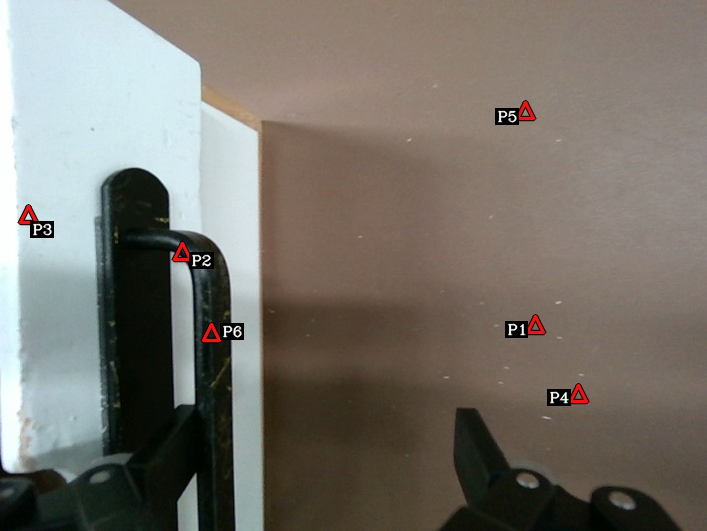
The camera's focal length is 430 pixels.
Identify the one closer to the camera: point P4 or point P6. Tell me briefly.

That would be point P6.

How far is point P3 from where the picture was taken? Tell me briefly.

That's 4.8 in.

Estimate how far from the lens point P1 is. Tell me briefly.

Somewhere near 10.1 in.

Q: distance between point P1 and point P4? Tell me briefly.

~1.8 in

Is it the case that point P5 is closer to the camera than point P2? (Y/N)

N

